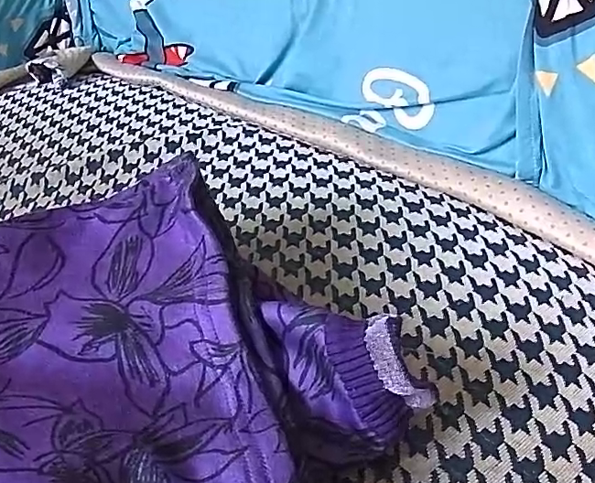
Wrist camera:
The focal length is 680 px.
Question: point (351, 278) further from lens than point (18, 144)
Answer: No

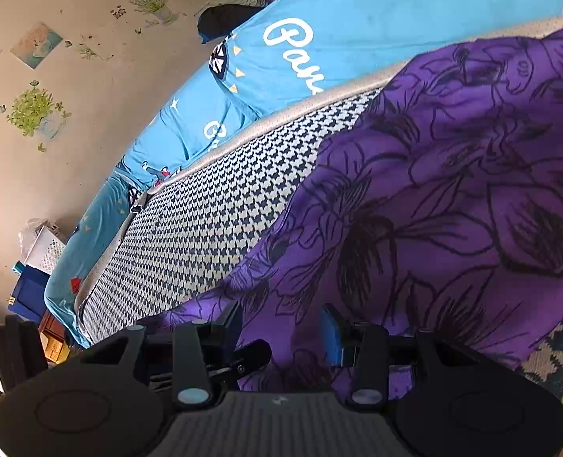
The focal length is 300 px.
Question: point (81, 85) further from lens than point (199, 279)
Answer: Yes

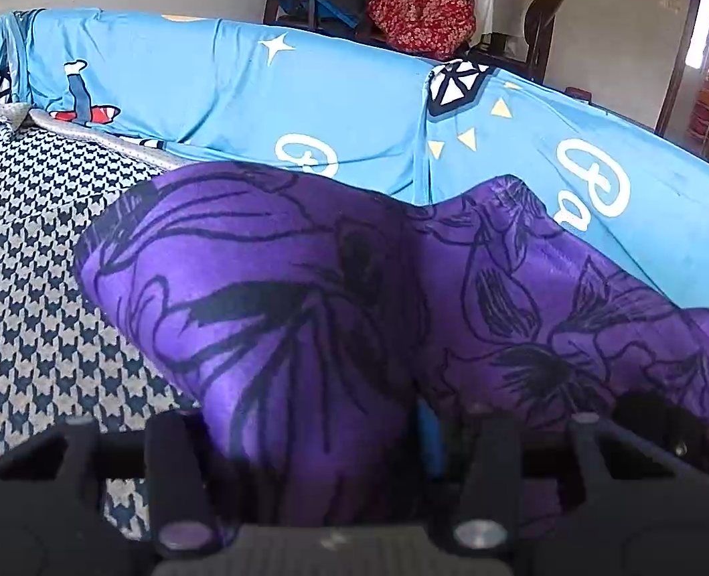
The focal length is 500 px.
Question: point (609, 67) further from lens than point (641, 499)
Answer: Yes

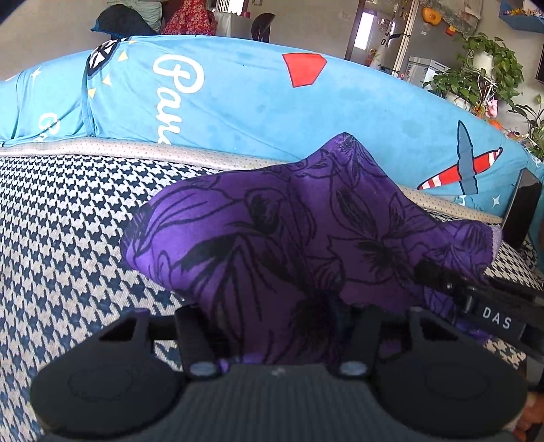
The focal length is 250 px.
Question: point (194, 111) further from lens than point (210, 232)
Answer: Yes

